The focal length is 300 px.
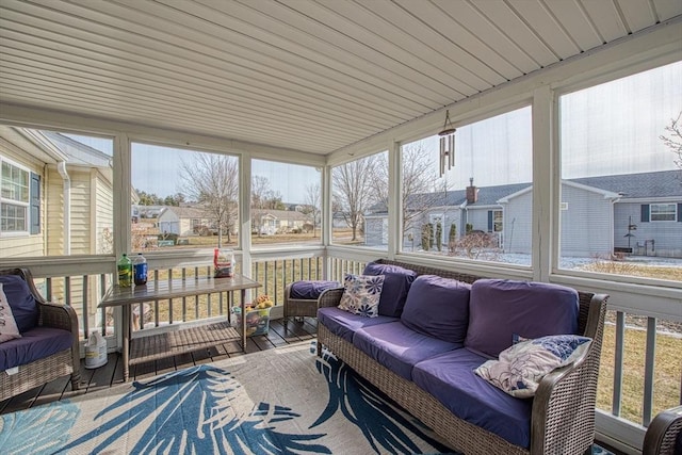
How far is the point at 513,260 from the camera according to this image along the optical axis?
2.58m

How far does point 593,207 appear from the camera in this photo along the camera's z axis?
2164 millimetres

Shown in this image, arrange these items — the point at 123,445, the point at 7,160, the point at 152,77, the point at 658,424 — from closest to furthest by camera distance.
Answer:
the point at 658,424
the point at 123,445
the point at 152,77
the point at 7,160

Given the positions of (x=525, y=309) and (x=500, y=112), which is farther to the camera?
(x=500, y=112)

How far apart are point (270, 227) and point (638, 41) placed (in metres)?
4.09

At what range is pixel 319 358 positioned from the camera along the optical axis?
10.4 ft

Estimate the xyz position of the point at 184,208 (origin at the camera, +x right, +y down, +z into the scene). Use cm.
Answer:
(-199, -24, 387)

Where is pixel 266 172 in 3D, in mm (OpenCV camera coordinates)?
(-1097, -821, 4508)

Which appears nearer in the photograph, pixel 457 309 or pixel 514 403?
pixel 514 403

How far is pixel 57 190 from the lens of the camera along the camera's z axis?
3160mm

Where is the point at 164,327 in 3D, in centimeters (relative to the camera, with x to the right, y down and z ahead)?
(-217, 123, 373)

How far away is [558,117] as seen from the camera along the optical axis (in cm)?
227

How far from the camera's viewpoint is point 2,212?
2.85 m

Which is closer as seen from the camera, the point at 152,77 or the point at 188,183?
the point at 152,77

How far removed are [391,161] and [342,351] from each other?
2.23 m

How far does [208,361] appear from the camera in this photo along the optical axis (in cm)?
311

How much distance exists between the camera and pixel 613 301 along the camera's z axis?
201 centimetres

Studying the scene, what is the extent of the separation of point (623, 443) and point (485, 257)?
1.47m

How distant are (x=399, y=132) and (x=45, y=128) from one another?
3.73 m

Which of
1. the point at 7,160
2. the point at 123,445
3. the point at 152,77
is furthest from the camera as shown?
the point at 7,160

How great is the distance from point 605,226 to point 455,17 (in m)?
1.72

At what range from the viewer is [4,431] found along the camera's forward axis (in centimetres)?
207

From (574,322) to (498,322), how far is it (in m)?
0.43
